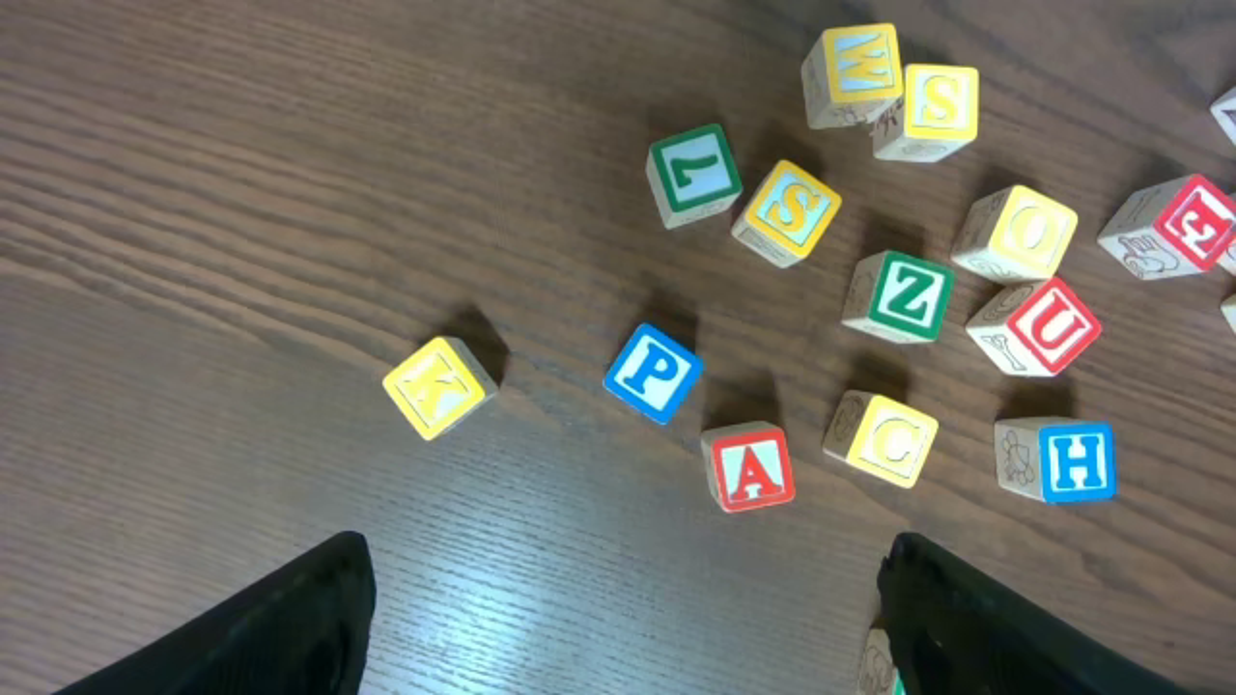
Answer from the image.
Operator: How far from the blue block at (1074, 444) is the cube at (1014, 238)? Tell me briefly.
Robot: 8.6 cm
Operator: Judging by the image, how wide do you think the yellow block at (895, 435) is? Tell me briefly.
Robot: Just about 2.9 cm.
Operator: What gripper opening do I need for the cube at (1014, 238)? Tell me briefly.
Robot: It's about 4.0 cm across.
Operator: Give your best guess for how wide the blue block at (1074, 444) is. Tell me briefly.
Robot: roughly 3.0 cm
